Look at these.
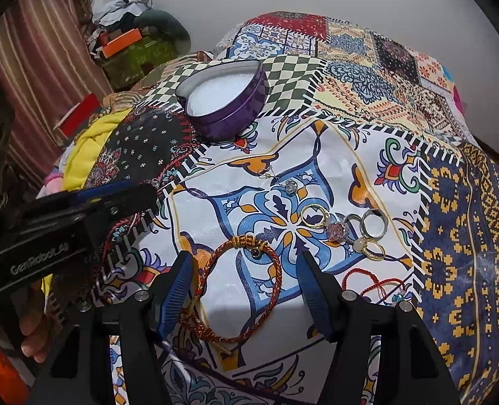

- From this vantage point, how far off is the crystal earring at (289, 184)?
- 14.9 centimetres
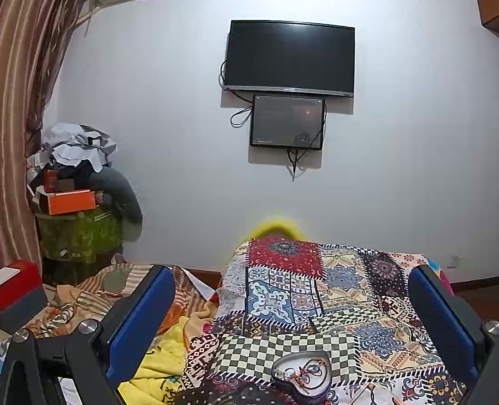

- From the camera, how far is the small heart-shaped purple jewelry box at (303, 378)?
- 38.0 centimetres
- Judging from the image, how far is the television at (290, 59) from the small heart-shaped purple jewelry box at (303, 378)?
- 148.3 centimetres
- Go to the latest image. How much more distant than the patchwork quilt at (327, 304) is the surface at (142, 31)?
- 80.6 centimetres
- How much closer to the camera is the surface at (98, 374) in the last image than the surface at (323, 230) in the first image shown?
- 6.9 centimetres
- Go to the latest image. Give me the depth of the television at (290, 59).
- 139.5 centimetres
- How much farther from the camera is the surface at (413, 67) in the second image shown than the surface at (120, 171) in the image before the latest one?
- 117.4 centimetres
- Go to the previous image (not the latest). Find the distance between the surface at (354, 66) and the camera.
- 19.3 centimetres
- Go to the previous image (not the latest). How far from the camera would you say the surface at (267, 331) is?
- 9.4 centimetres
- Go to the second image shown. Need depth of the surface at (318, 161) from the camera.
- 154.4 centimetres
